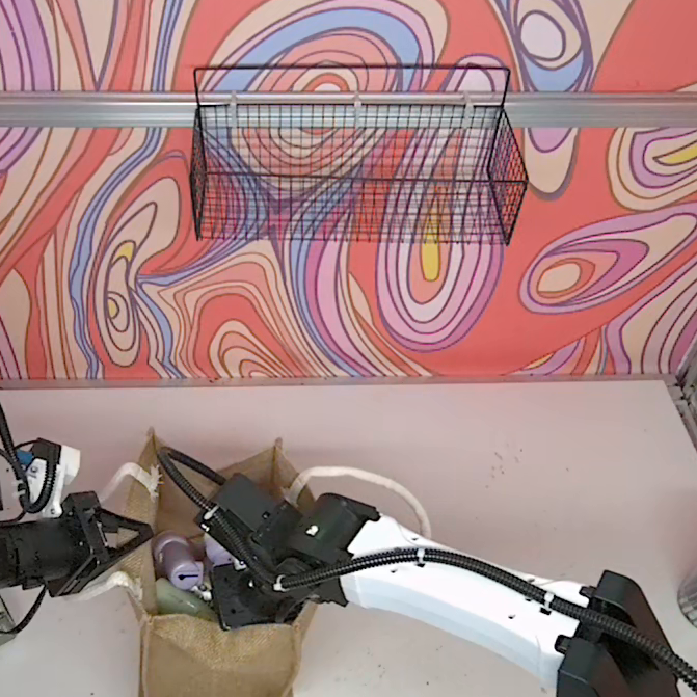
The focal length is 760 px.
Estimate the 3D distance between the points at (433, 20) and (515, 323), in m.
0.47
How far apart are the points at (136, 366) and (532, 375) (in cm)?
65.0
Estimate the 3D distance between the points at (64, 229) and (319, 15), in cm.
43.8
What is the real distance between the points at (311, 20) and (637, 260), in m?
0.57
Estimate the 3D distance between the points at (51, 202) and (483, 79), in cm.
57.5
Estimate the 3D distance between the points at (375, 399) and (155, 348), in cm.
36.6
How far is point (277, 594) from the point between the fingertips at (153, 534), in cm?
21.1
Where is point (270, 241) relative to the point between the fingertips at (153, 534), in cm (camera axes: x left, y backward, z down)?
-11.1, -28.8, -38.3
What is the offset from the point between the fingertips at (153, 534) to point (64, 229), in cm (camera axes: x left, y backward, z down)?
17.2, -26.7, -39.4
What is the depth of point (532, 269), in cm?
111.6
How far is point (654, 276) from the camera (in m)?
1.12
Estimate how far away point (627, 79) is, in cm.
90.6
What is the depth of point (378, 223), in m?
1.06
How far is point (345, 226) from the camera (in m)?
1.07
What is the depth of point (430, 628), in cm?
58.4
